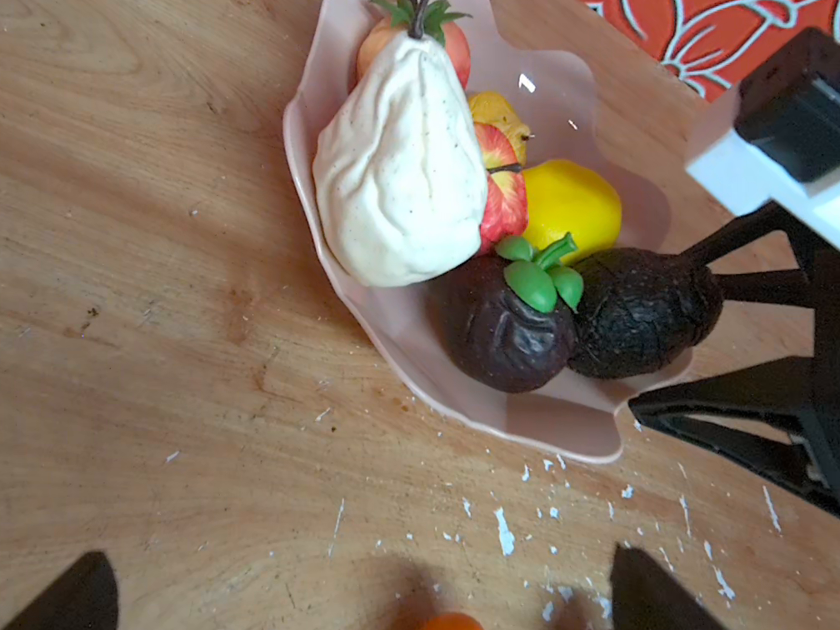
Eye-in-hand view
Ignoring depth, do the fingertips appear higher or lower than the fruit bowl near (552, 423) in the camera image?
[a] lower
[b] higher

[a]

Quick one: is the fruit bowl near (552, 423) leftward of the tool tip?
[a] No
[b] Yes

[a]

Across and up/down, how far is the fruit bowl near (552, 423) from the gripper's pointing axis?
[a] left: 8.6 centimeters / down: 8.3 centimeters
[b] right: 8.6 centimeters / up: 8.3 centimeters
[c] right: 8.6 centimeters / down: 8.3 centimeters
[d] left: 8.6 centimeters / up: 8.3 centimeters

[c]

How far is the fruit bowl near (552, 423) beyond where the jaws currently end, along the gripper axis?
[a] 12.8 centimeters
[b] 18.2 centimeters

[a]

